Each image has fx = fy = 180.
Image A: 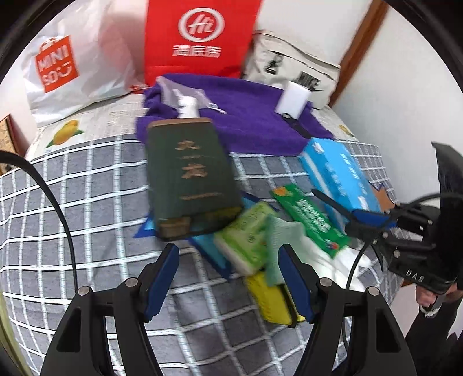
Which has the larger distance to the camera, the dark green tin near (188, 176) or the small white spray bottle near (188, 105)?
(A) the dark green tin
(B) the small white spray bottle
(B)
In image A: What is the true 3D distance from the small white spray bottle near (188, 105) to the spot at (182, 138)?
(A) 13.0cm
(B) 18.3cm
(A)
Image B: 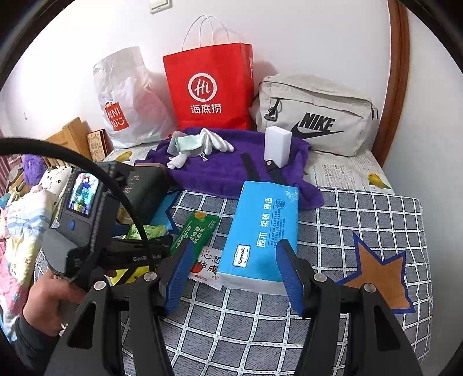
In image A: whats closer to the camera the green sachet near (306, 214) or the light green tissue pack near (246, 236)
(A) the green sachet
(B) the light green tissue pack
(B)
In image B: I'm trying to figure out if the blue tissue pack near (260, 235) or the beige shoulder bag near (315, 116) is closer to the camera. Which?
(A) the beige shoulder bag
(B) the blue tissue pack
(B)
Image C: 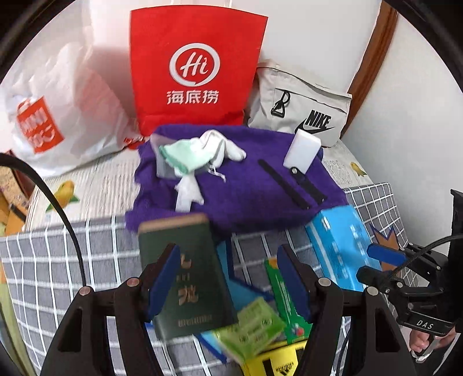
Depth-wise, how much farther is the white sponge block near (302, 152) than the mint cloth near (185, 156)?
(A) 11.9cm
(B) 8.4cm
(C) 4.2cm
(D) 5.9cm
(C)
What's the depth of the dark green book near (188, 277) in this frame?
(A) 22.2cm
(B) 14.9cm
(B)
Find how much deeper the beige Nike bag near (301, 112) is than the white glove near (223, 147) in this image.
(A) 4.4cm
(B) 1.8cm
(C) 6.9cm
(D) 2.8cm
(C)
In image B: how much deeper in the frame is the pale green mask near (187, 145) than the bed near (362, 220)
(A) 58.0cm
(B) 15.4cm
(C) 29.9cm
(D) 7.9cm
(B)
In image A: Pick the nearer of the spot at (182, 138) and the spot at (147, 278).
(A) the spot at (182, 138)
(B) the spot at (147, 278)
(B)
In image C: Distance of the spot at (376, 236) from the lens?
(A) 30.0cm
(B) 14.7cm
(A)
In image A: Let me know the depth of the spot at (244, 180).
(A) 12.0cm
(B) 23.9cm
(B)
